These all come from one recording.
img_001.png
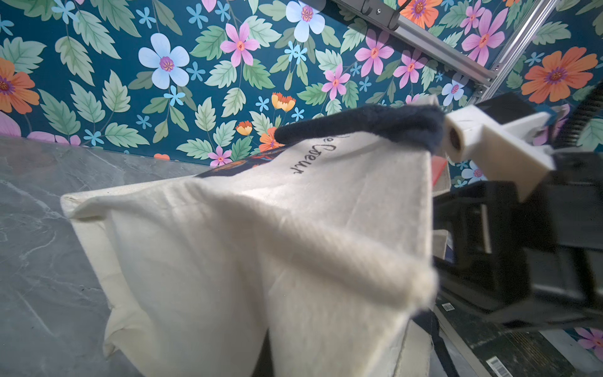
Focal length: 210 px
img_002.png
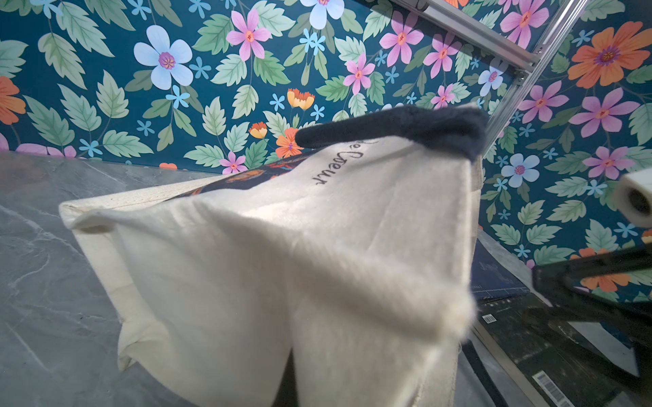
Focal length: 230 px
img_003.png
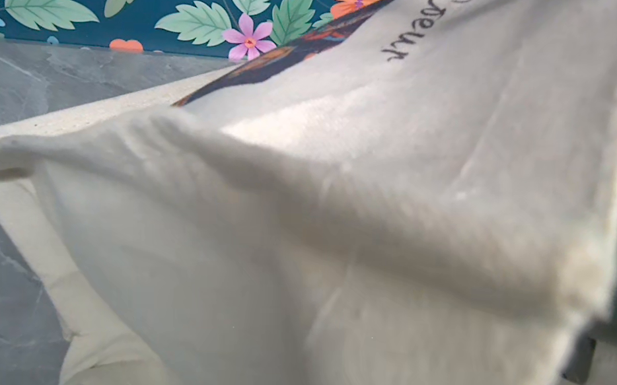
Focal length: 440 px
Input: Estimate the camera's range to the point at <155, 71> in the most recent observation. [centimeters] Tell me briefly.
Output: Depth: 46.9 centimetres.
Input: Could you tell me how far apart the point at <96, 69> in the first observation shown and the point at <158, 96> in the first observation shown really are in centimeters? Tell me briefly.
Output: About 10.1 centimetres, straight-line.
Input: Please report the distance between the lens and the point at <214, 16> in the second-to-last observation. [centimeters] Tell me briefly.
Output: Roughly 38.0 centimetres.
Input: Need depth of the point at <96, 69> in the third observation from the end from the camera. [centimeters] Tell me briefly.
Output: Depth: 38.5 centimetres.
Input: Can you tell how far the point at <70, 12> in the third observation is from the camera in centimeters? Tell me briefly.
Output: Roughly 48.1 centimetres.
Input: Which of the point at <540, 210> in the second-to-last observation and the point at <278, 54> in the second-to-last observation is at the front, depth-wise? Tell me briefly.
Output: The point at <278, 54> in the second-to-last observation is closer.
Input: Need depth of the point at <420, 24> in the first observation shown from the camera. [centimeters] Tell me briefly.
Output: 48.4 centimetres from the camera.
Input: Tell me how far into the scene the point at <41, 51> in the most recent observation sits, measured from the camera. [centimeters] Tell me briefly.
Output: Depth: 46.1 centimetres.
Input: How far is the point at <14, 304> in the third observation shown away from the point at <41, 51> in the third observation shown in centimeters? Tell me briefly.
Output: Roughly 27.3 centimetres.
